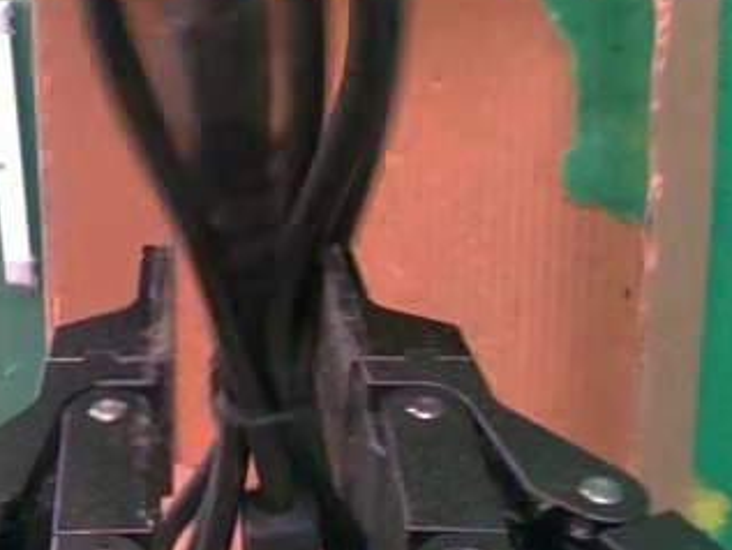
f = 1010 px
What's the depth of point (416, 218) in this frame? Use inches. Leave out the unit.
11.9

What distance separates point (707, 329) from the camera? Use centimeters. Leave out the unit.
26.2

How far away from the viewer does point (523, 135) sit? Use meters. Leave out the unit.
0.279

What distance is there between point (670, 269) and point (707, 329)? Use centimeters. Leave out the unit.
3.5

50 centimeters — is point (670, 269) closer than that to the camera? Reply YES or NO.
YES

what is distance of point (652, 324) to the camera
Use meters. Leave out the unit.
0.226

